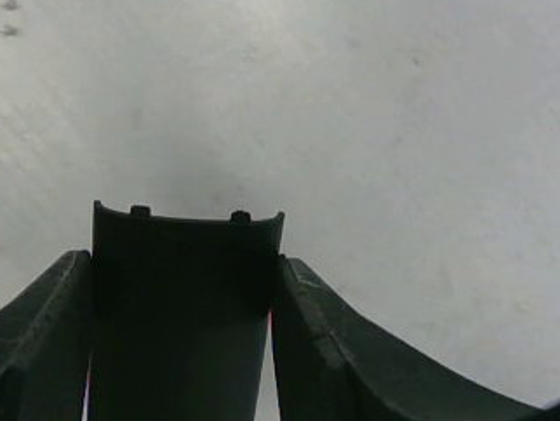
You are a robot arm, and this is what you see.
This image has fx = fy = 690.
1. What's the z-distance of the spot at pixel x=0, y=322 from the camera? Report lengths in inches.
about 3.9 inches
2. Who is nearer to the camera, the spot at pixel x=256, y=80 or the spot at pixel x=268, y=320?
the spot at pixel x=268, y=320
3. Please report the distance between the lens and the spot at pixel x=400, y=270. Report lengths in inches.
about 9.1 inches
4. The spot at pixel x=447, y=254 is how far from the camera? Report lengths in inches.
about 9.1 inches
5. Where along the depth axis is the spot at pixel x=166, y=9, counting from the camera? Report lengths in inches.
about 7.7 inches
